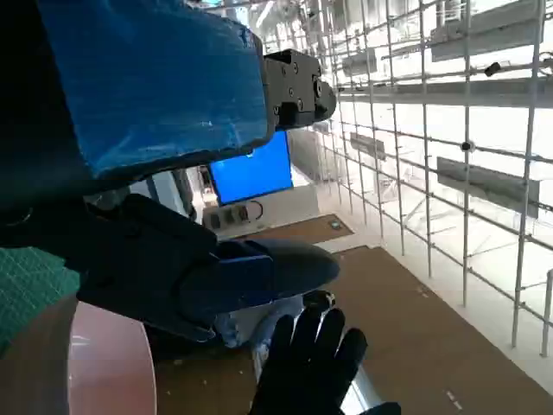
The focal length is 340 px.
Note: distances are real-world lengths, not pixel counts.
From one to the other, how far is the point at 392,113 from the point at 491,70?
4.302 feet

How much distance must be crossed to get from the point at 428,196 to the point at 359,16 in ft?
7.044

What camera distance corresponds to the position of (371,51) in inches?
146.55

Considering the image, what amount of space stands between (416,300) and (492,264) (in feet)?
2.447

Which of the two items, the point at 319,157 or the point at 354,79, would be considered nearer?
the point at 354,79

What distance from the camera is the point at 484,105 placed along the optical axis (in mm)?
2548

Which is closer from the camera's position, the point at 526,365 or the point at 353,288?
the point at 526,365

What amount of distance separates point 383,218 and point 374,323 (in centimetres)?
173.0

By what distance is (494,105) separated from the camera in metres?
2.458

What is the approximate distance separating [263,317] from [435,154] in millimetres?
2243

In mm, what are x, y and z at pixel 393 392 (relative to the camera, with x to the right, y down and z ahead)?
(777, 1199, 2209)

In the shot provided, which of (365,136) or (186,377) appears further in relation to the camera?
(365,136)

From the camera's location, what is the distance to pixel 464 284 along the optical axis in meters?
3.094

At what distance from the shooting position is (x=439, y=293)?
3144mm

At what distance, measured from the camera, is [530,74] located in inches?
85.82

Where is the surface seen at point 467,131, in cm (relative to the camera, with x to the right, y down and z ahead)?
(159.9, -65.0, 280.7)

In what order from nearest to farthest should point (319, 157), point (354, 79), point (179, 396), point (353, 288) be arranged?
point (179, 396)
point (353, 288)
point (354, 79)
point (319, 157)

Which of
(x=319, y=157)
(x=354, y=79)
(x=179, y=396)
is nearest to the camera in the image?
(x=179, y=396)

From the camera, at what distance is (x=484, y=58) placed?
97.05 inches

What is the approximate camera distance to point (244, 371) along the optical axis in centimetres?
254.3

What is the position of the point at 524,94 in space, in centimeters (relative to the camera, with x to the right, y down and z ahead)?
(165.2, -76.2, 222.1)

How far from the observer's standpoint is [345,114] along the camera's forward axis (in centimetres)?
450.7

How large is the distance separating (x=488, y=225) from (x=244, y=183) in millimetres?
2481
